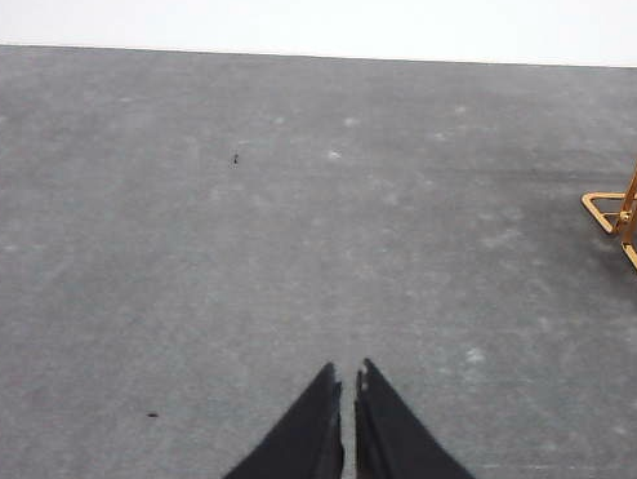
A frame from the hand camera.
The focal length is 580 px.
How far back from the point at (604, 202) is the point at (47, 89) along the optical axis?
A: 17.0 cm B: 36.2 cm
A
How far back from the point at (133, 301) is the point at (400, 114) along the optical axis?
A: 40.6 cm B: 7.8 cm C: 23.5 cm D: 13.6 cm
C
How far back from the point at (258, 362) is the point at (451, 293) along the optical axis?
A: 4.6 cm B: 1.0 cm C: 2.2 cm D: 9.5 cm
A
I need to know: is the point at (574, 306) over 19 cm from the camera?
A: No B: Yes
B
